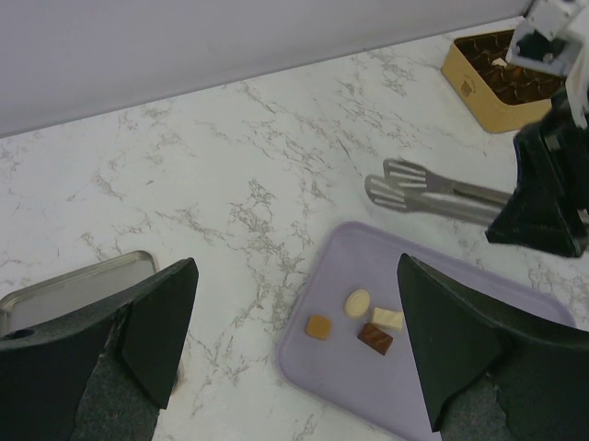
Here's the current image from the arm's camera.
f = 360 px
the spot at pixel x=323, y=31 depth value - 26 in
the spot at pixel x=363, y=193 depth value - 21 in
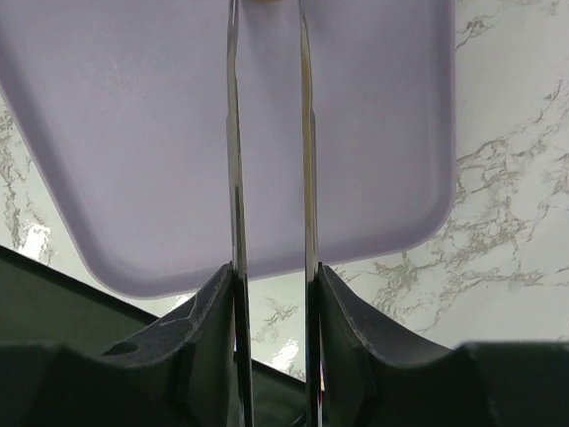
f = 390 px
the spot at pixel x=293, y=242 depth value - 9 in
the spot at pixel x=435, y=88 depth value - 8 in
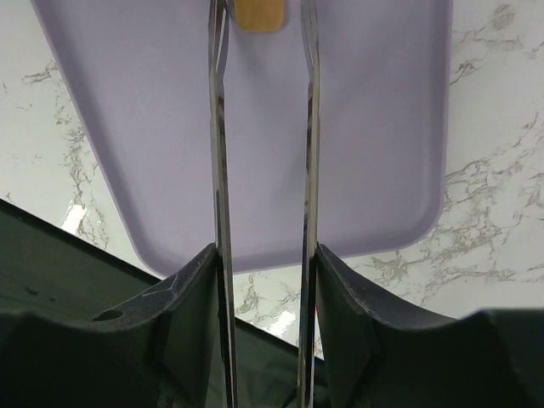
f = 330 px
the spot at pixel x=153, y=43 depth value - 8 in
the spot at pixel x=368, y=37 depth value - 8 in
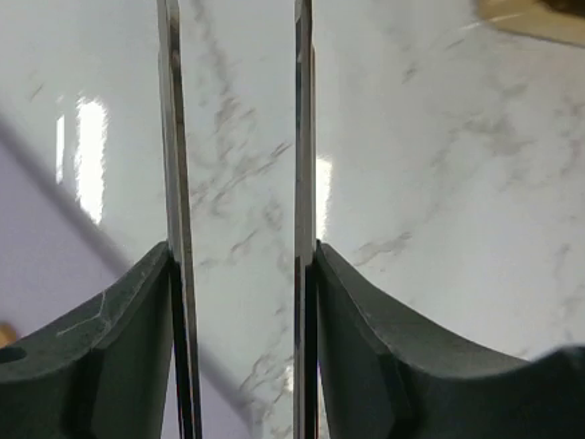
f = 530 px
the spot at pixel x=478, y=82 depth value - 12 in
the spot at pixel x=529, y=333 depth value - 14 in
